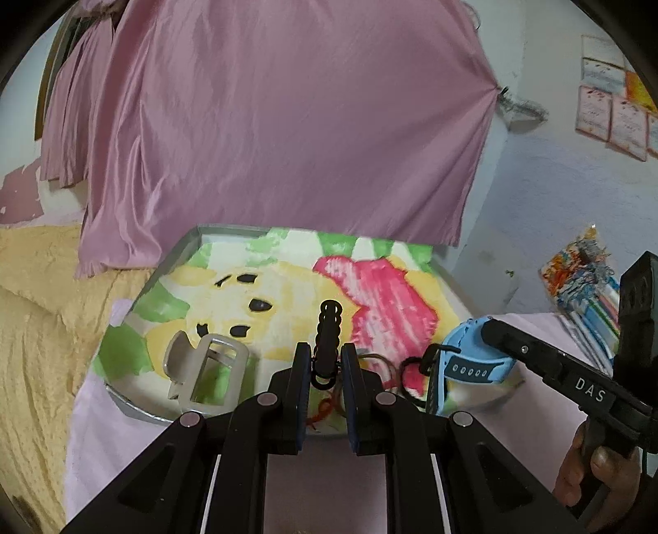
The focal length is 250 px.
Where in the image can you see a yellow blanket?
(33, 328)

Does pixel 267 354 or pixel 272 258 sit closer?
pixel 267 354

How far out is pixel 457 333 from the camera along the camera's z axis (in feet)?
0.537

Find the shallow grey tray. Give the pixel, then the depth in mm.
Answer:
[181, 250], 258 mm

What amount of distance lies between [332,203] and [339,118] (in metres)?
0.323

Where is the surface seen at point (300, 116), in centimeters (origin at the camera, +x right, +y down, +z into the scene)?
(-8.2, -57.0, 70.5)

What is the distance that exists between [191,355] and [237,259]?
0.171 meters

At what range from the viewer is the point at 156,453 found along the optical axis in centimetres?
4.5

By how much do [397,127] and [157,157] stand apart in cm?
84.9

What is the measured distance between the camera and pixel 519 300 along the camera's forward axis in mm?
947

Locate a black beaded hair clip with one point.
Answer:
(329, 328)

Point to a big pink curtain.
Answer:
(280, 123)

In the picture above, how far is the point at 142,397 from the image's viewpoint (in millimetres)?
123

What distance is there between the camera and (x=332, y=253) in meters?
0.331

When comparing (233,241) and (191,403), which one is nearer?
(191,403)

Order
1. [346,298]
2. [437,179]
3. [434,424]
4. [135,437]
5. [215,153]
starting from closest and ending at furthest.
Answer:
[434,424], [135,437], [346,298], [215,153], [437,179]

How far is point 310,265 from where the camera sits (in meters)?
0.315

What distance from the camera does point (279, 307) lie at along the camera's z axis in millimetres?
250

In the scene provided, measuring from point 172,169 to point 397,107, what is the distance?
0.817 m

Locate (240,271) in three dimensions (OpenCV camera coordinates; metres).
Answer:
(-0.097, -0.017, 0.279)

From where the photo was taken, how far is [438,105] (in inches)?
29.38
